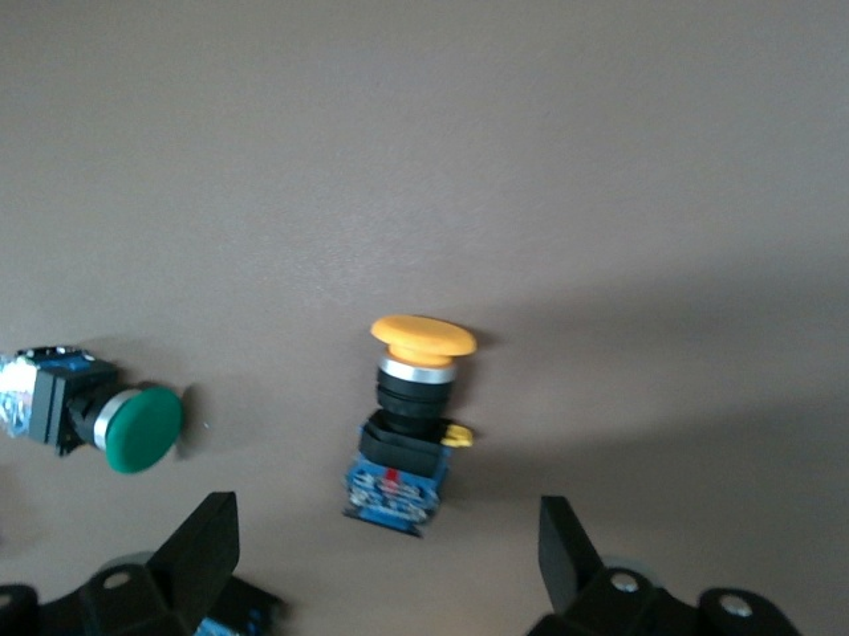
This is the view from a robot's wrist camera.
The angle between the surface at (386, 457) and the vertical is 83°.
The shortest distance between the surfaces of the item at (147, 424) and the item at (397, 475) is 9 centimeters.
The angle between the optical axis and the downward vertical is 13°.
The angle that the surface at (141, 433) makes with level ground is 80°.
